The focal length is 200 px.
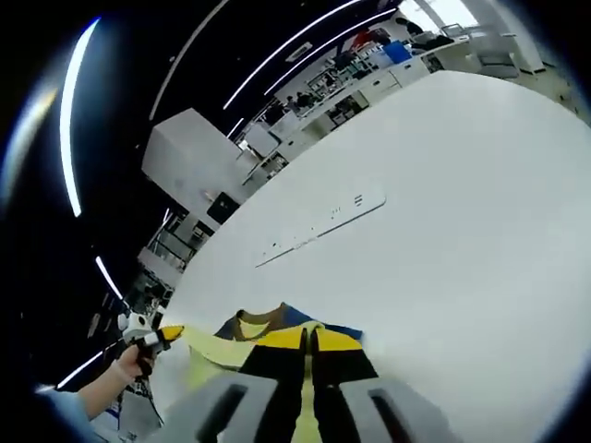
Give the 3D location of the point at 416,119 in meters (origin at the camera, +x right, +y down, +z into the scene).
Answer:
(0.236, -0.247, 0.311)

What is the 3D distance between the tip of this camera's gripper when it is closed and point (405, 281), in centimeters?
8.9

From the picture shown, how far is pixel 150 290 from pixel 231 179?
163.23 inches

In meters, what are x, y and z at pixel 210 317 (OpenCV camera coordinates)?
(-0.248, 0.213, 0.432)

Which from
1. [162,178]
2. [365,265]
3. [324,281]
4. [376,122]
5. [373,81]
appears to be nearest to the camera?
[365,265]

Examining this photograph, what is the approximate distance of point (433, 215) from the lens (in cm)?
17.6

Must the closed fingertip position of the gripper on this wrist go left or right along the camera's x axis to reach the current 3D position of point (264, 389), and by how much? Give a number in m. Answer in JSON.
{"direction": "left", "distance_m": 0.025}

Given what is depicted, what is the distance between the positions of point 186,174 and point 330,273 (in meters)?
3.019

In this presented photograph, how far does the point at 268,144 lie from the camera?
2096mm

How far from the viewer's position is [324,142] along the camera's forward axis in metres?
0.676

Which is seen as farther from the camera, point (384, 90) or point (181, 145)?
point (181, 145)

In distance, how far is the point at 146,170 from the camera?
2.468m

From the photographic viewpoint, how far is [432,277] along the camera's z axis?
0.462 ft

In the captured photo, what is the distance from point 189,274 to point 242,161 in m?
1.784

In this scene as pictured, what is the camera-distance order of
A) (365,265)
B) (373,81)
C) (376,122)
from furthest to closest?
(373,81) → (376,122) → (365,265)

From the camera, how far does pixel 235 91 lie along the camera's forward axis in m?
3.665

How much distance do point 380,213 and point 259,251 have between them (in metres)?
0.295

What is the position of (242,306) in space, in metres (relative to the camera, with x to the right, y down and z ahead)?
(-0.121, 0.138, 0.343)

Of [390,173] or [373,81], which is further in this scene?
[373,81]

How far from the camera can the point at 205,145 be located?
251.4cm

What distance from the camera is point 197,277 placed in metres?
0.830

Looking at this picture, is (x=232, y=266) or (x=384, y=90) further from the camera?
(x=384, y=90)

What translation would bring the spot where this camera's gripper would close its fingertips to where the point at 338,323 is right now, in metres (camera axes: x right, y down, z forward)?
(0.023, 0.035, 0.056)

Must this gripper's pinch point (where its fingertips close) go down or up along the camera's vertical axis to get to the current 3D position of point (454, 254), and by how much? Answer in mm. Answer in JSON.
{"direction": "up", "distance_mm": 39}

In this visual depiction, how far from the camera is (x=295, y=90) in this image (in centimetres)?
461.3

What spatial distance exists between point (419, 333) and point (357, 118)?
712 millimetres

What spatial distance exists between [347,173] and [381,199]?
145mm
